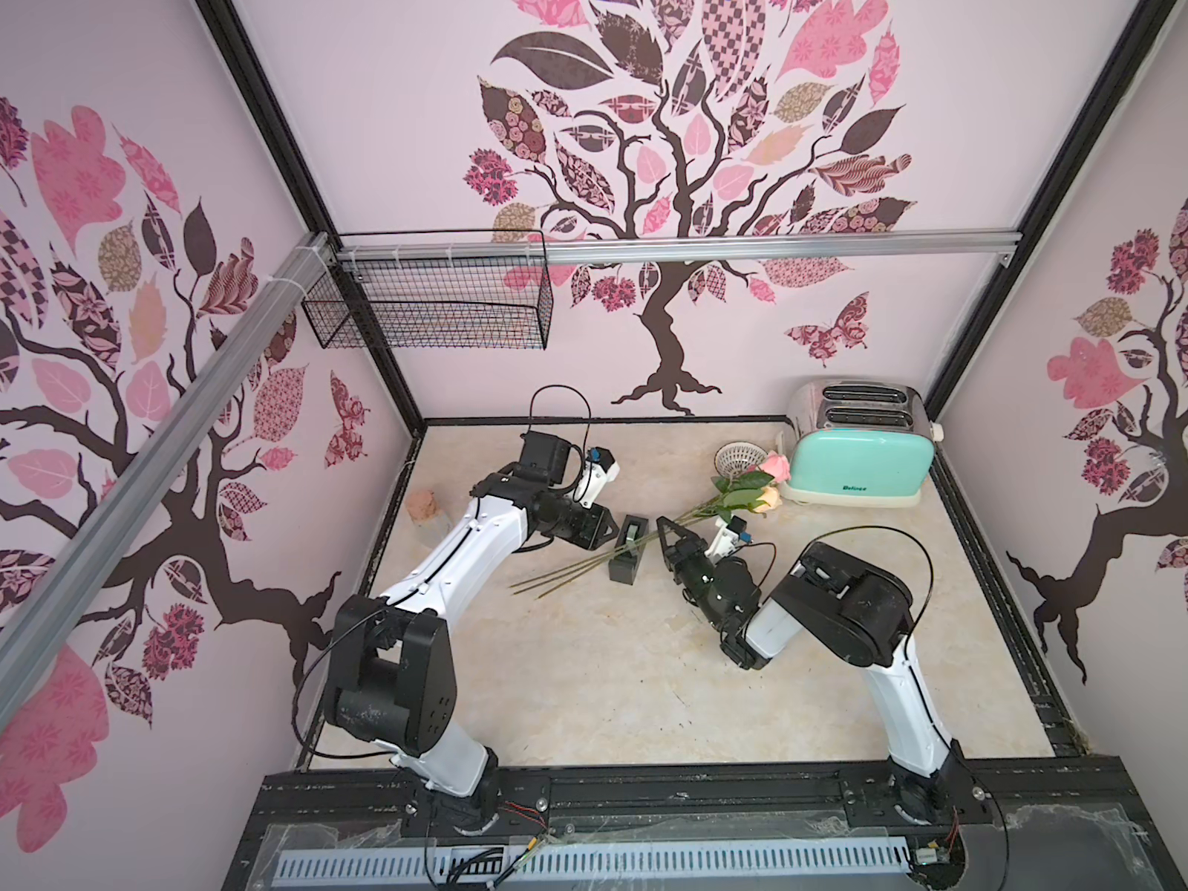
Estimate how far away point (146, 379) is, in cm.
60.2
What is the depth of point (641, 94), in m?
0.781
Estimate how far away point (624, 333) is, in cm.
111.2
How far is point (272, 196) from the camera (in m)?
0.819
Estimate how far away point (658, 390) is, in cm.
121.9
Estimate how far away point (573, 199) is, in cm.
89.5
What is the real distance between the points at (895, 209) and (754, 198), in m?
0.245
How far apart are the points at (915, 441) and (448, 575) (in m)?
0.822
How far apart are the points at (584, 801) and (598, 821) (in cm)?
3.6
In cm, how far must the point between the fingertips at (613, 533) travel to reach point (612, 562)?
9.7
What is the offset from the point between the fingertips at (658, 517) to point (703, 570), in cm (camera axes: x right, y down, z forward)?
6.8, 7.6, -7.5
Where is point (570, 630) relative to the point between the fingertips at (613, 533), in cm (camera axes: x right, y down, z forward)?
-7.7, 17.2, 5.3
